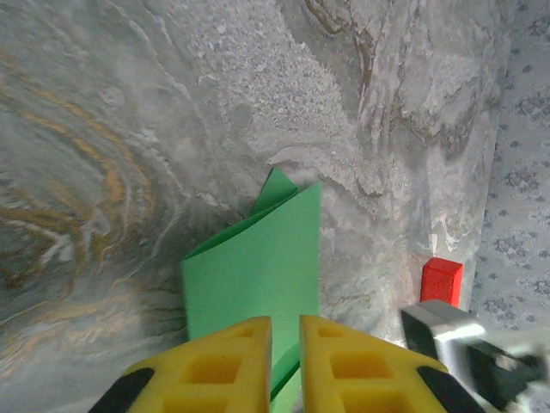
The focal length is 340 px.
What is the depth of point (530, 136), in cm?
52.8
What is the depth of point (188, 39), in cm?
11.3
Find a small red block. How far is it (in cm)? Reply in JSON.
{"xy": [442, 281], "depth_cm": 32.8}
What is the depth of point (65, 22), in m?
0.087
